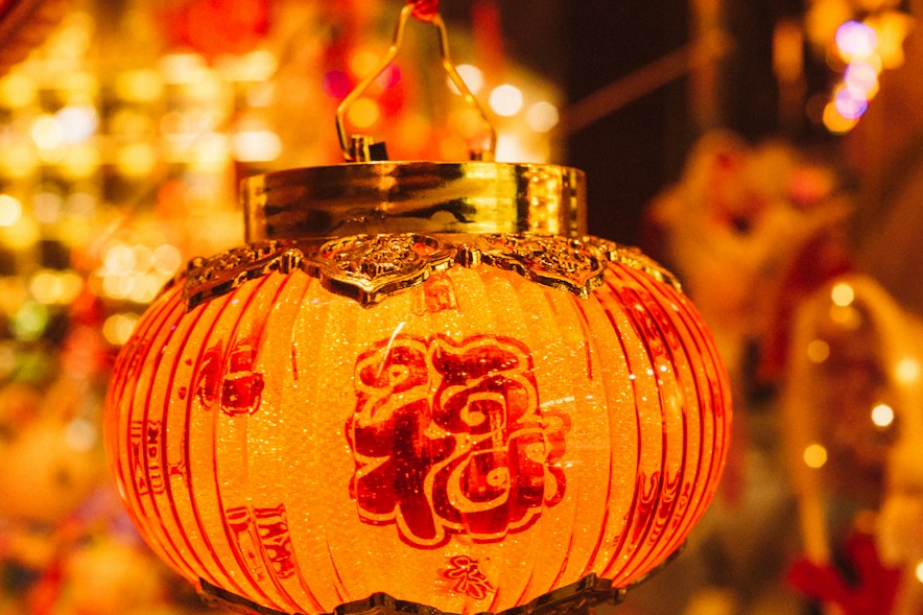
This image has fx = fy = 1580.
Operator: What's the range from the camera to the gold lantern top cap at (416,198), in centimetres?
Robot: 31.9 centimetres.
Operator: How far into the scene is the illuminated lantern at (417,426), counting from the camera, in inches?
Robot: 11.9 inches.
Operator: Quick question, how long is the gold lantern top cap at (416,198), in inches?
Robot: 2.7 inches.
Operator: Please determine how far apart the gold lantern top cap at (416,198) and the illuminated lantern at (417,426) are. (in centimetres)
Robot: 4.9 centimetres.
